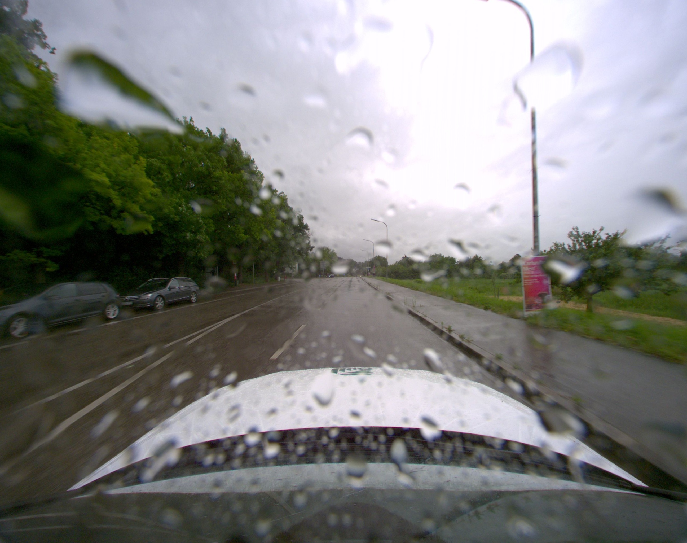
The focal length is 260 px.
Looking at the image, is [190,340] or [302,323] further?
[302,323]

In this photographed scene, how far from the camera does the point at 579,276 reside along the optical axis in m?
17.6

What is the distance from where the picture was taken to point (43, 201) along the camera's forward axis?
10.9 metres

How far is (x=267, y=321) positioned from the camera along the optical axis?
7.95 meters

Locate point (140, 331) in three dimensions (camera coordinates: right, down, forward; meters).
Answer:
(-5.53, 1.63, 6.84)

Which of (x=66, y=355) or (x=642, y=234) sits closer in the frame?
(x=66, y=355)

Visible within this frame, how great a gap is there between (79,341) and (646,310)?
127 ft

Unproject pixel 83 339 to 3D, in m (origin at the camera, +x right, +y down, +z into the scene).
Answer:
(-6.39, 1.65, 6.20)

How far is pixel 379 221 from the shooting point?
3664 cm

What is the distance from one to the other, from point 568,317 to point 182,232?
1842 centimetres

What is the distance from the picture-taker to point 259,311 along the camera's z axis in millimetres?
10346

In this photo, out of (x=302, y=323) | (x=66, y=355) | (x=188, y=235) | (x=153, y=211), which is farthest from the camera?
(x=188, y=235)

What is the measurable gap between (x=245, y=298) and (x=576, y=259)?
2224 centimetres

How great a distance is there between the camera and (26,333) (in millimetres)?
6628

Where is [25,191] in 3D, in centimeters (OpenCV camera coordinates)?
(-1290, -310, 1026)

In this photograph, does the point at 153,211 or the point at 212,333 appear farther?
the point at 153,211

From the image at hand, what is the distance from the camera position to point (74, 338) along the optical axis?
624 centimetres

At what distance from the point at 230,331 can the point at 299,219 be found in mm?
50301

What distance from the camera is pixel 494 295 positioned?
9.95 m

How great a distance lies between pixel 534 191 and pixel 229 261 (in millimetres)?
34280

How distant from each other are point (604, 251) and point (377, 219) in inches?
957

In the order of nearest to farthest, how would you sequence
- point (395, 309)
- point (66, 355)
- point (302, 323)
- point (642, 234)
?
point (66, 355)
point (302, 323)
point (395, 309)
point (642, 234)

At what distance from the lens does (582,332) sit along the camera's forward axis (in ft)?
16.9
